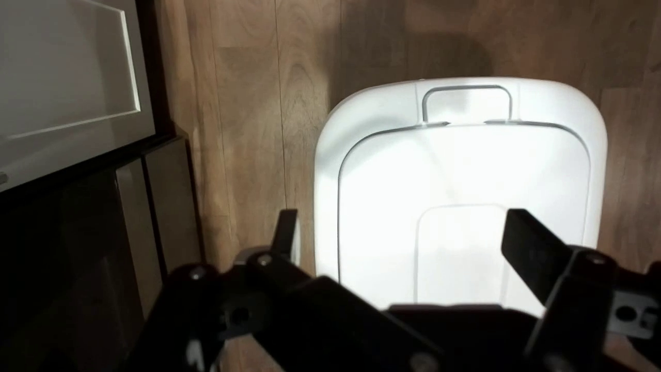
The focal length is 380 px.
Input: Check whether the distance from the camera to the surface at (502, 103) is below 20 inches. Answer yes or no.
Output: yes
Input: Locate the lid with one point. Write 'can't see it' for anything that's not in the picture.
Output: (392, 170)
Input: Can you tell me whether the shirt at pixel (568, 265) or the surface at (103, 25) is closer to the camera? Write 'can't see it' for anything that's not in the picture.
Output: can't see it
